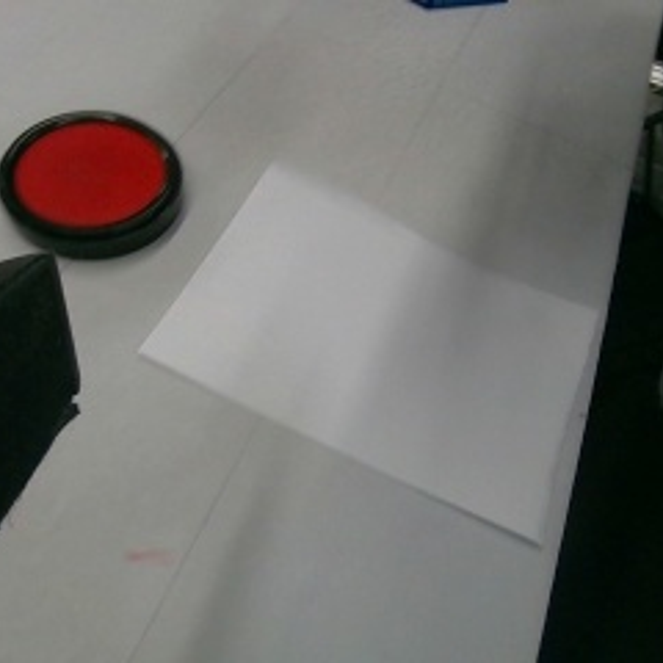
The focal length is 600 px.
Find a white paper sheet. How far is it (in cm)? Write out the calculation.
Location: (396, 352)
Opposite edges: (205, 259), (566, 427)
Apparent size = √((566 - 205)² + (427 - 259)²) = 398 px
Physical size ≈ 14.9 cm
Depth = focal length · physical size / apparent size = 600 · 14.9 / 398 = 22.5 cm
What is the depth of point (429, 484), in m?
0.198
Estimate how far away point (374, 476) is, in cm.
19.7
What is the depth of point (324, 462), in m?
0.198
